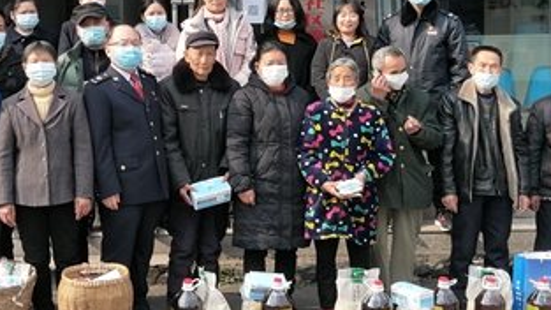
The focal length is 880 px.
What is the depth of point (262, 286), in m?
4.472
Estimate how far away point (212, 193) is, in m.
4.345
